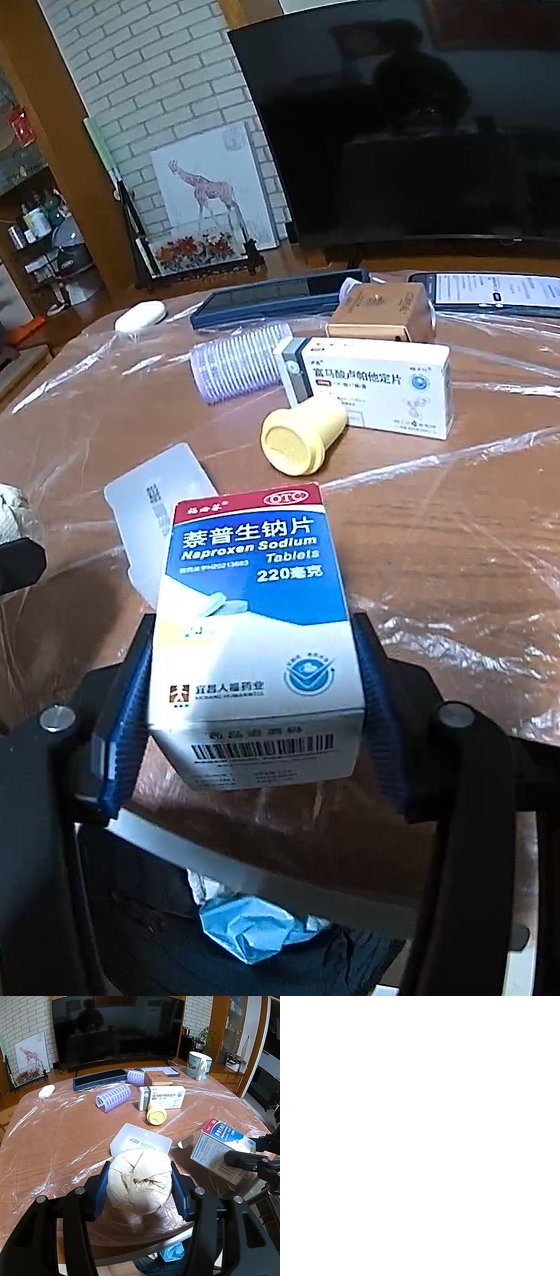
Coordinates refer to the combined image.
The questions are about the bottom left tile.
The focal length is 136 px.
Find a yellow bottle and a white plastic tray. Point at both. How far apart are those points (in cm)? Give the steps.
Yellow bottle: pixel (156, 1117), depth ≈ 23.9 cm
White plastic tray: pixel (140, 1141), depth ≈ 19.5 cm
Gap across the image ≈ 4.9 cm
Depth gap = 23.9 − 19.5 = 4.4 cm
Straight-line distance = √(gap across the image² + depth gap²) = √(4.9² + 4.4²) = 6.6 cm
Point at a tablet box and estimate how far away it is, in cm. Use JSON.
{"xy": [222, 1147], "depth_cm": 13.0}
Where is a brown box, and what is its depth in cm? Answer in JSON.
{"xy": [158, 1077], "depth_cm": 26.6}
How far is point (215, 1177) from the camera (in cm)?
18.4
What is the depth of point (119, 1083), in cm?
35.4
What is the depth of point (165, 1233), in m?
0.131
